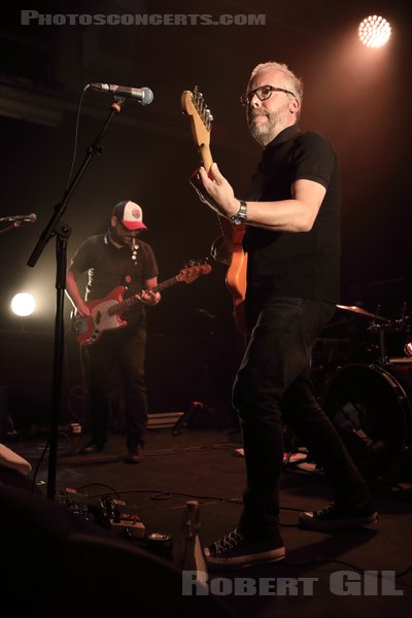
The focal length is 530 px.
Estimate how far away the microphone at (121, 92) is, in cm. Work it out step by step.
Opposite edges: (87, 86), (152, 92)
Real span across the line of sight ≈ 35.0 cm
Span in pixels = √((152 - 87)² + (92 - 86)²) = 65 px
Depth = focal length · real span / span in pixels = 530 · 35.0 / 65 = 285.4 cm
